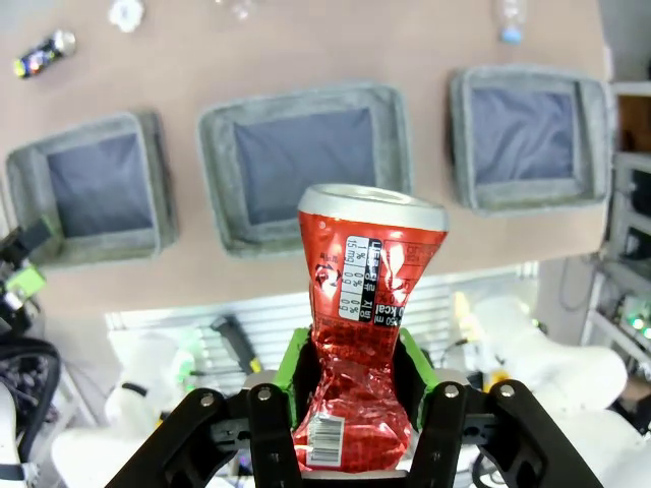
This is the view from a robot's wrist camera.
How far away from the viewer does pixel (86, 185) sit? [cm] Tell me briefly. Measured from the camera, pixel (86, 185) is 54.7 cm away.
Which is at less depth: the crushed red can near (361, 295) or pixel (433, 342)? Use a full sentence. Between the crushed red can near (361, 295) and pixel (433, 342), the one that comes first in depth is the crushed red can near (361, 295).
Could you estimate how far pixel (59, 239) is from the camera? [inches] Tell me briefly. Along the camera's viewing axis, pixel (59, 239) is 22.5 in out.
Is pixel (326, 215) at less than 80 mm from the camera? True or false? false
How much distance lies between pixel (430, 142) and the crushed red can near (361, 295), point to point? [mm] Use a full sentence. Pixel (430, 142) and the crushed red can near (361, 295) sit about 506 mm from each other.
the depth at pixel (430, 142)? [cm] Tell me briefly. The z-distance from the camera to pixel (430, 142) is 55.6 cm.
